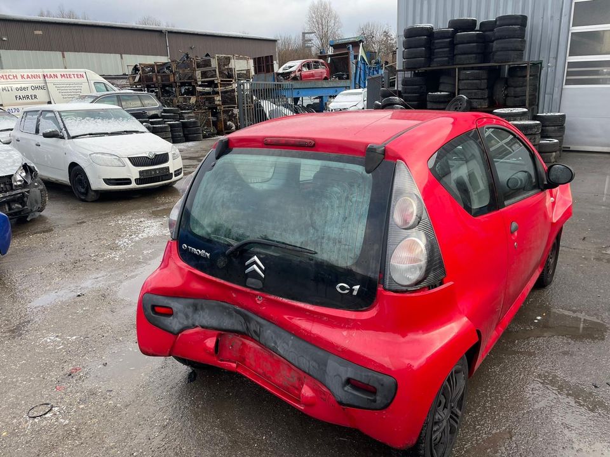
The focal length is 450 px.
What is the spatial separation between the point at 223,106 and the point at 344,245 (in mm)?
16725

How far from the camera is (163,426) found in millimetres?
2479

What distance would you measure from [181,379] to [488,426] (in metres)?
1.84

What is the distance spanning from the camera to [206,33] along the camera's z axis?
45.1 meters

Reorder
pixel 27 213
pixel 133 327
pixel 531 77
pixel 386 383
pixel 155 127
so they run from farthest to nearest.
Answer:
pixel 155 127 → pixel 531 77 → pixel 27 213 → pixel 133 327 → pixel 386 383

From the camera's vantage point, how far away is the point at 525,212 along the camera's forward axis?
2.75 m

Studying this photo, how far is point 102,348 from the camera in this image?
10.8 ft

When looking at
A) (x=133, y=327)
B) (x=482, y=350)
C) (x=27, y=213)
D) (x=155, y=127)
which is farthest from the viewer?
(x=155, y=127)

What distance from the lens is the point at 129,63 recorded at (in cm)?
4019

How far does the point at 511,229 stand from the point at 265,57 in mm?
29568

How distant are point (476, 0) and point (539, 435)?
11.3 meters

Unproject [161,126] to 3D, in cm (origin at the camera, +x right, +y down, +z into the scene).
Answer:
(-431, -305, 1345)

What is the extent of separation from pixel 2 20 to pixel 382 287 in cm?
4209

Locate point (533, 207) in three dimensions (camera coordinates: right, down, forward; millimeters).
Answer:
(1479, -138, 2908)

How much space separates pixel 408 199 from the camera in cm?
183

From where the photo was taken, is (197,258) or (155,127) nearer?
(197,258)

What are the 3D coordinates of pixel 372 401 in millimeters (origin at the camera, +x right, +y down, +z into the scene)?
(263, 674, 1748)

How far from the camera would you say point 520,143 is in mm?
3137

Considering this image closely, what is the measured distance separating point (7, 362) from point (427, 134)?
10.5ft

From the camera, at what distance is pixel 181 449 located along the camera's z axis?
2.31 metres

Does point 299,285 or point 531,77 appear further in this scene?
point 531,77

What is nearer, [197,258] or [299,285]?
[299,285]

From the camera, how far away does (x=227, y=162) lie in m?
2.42
